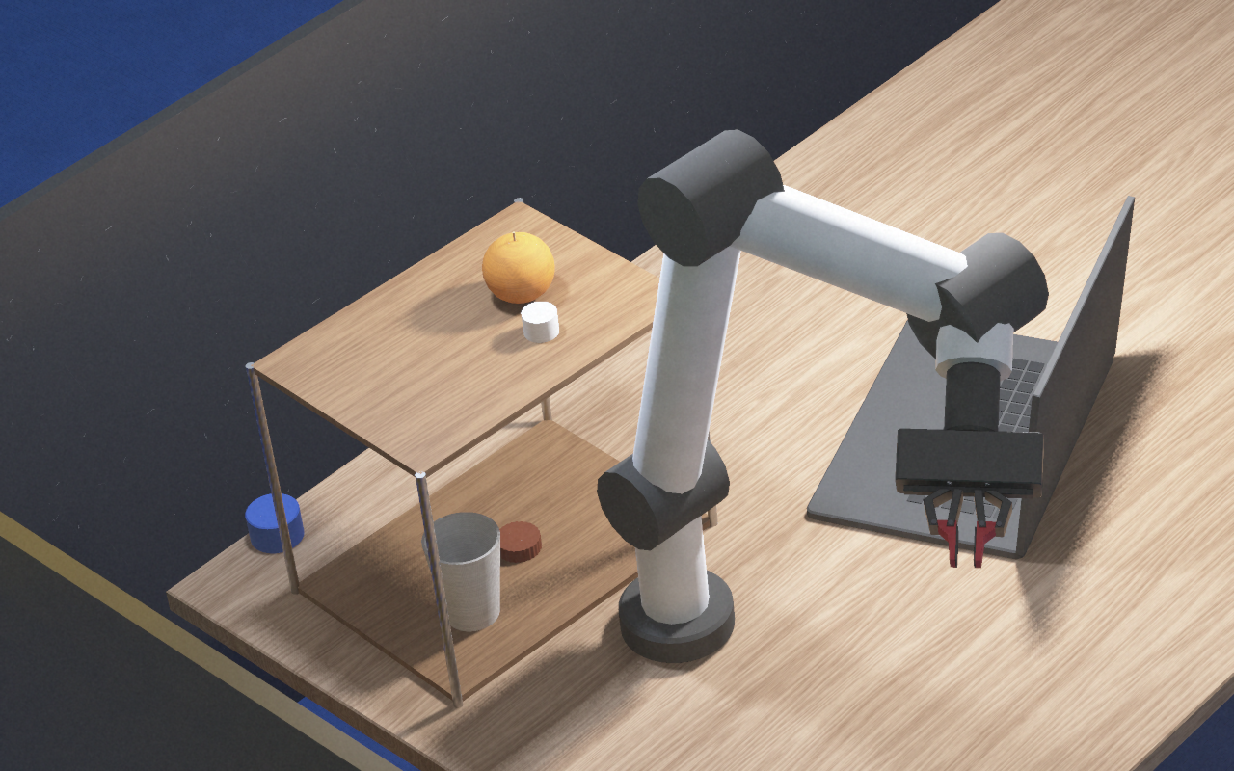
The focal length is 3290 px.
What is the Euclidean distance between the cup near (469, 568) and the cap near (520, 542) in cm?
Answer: Approximately 16 cm.
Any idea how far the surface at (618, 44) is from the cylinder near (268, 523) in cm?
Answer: approx 98 cm
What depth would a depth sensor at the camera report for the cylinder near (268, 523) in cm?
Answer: Depth: 351 cm.
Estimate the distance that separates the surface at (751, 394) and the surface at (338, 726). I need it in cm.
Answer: Best guess: 84 cm.
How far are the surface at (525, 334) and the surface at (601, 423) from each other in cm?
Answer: Best guess: 39 cm.
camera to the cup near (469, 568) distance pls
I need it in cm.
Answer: Looks like 332 cm.
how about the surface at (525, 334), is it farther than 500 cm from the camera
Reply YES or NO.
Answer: NO
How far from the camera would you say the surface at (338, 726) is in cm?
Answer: Close to 419 cm.
